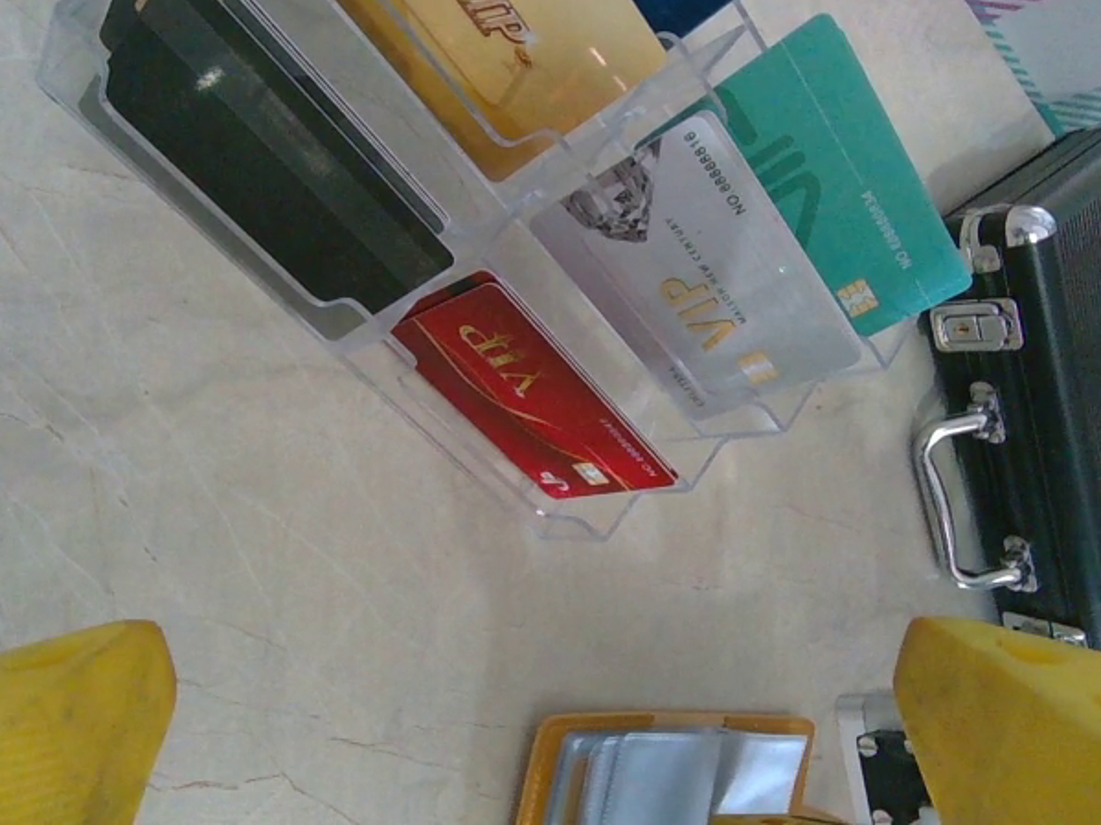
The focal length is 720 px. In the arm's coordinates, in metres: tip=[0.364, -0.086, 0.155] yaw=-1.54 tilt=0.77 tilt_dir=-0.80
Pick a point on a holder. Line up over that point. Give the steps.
Holder: at (666, 770)
Going straight down, the gripper lands at: (252, 528)
Gap right in the image ≈ 0.154 m
Gap up in the image ≈ -0.108 m
Image right, in the arm's axes = (cos(yaw), sin(yaw)) = (cos(-1.54), sin(-1.54)) = (0.031, -1.000)
Image up, in the arm's axes = (-sin(yaw), cos(yaw)) = (1.000, 0.031)
Move = gap right · image right + gap up · image up = 0.154 · (0.031, -1.000) + (-0.108) · (1.000, 0.031) = (-0.103, -0.157) m
Target = tip + move = (0.364, -0.086) + (-0.103, -0.157) = (0.261, -0.243) m
Distance to move = √((-0.103)² + (-0.157)²) = 0.188 m
Lined up to begin with (within 0.02 m)? 0.188 ≥ 0.02, so no
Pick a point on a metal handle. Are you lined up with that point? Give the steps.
Metal handle: at (956, 495)
Going straight down, the gripper lands at: (252, 528)
Gap right in the image ≈ 0.386 m
Gap up in the image ≈ -0.017 m (as if seen from straight overhead; perspective puts the point's pixel above the landing spot)
Image right, in the arm's axes = (cos(yaw), sin(yaw)) = (cos(-1.54), sin(-1.54)) = (0.031, -1.000)
Image up, in the arm's axes = (-sin(yaw), cos(yaw)) = (1.000, 0.031)
Move = gap right · image right + gap up · image up = 0.386 · (0.031, -1.000) + (-0.017) · (1.000, 0.031) = (-0.005, -0.387) m
Target = tip + move = (0.364, -0.086) + (-0.005, -0.387) = (0.359, -0.473) m
Distance to move = √((-0.005)² + (-0.387)²) = 0.387 m
Lined up (within 0.02 m)? 0.387 ≥ 0.02, so no
